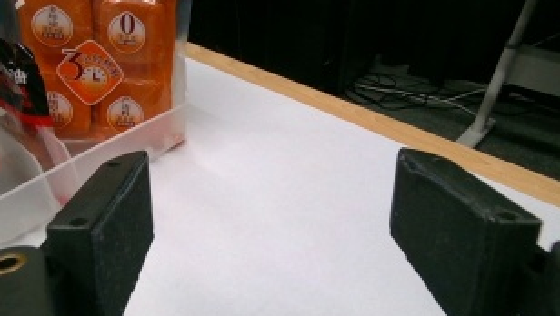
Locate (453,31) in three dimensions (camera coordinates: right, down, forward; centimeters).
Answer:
(85.1, -62.7, 203.1)

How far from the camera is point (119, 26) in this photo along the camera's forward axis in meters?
0.352

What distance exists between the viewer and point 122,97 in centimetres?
37.3

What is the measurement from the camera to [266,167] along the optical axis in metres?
0.395

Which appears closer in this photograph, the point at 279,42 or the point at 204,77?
the point at 204,77

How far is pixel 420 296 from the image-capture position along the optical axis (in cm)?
28.9

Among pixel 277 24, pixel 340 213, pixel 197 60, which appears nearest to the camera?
pixel 340 213

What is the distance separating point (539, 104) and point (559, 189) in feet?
6.259

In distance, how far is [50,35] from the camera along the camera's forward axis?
13.41 inches

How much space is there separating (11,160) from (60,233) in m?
0.337

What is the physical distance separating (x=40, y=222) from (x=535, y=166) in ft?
5.793

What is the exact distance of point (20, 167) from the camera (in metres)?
0.318

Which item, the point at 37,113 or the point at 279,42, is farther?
the point at 279,42

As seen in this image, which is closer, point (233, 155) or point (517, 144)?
point (233, 155)

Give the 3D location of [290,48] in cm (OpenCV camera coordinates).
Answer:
(4.0, -49.2, 176.7)

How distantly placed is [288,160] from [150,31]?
7.27 inches

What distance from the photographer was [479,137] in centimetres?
170.1

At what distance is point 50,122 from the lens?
284 mm

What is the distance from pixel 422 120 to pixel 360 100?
298mm

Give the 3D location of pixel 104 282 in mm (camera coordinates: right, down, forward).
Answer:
(-31, 22, 68)

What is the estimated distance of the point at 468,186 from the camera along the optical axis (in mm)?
84

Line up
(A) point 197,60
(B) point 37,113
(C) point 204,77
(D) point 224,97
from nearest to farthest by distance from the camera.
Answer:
1. (B) point 37,113
2. (D) point 224,97
3. (C) point 204,77
4. (A) point 197,60

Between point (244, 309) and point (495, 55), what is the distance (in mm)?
2162
